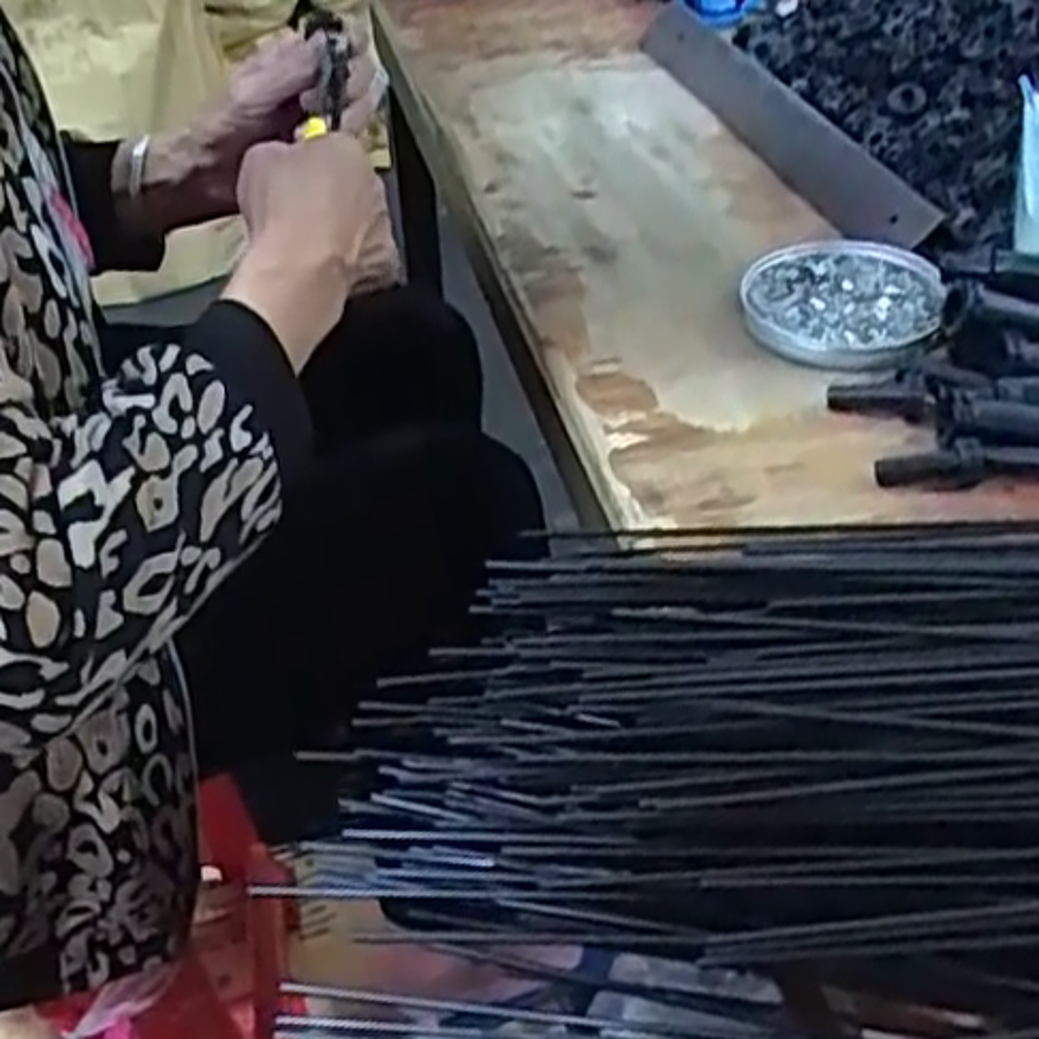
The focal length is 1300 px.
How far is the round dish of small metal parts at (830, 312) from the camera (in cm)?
59.7
